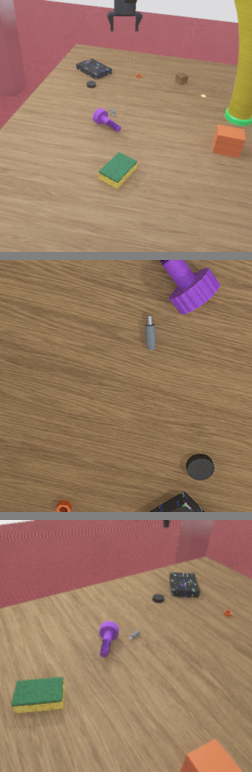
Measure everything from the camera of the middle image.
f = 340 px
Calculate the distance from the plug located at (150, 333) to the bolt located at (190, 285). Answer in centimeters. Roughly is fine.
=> 7 cm
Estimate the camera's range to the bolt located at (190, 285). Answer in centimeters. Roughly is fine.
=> 34 cm
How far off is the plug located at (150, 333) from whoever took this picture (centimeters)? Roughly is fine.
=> 38 cm
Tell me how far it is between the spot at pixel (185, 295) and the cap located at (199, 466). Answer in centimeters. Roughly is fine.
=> 24 cm
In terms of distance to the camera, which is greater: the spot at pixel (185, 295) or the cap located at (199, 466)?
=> the cap located at (199, 466)
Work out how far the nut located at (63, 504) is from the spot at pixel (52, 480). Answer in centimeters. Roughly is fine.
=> 4 cm
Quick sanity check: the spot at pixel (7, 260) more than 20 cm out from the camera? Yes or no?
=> yes
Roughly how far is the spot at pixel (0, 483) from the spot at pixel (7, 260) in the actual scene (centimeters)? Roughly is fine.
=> 31 cm
